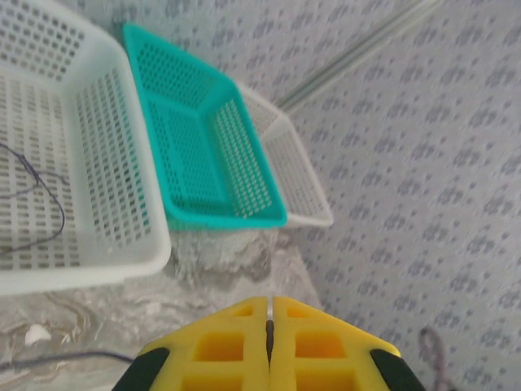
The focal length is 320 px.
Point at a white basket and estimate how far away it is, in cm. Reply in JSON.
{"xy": [71, 116], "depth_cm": 44.2}
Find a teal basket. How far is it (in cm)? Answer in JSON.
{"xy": [217, 185], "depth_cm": 63.9}
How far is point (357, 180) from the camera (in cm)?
79.9
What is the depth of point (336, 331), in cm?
7.0
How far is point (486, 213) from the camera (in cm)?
65.1
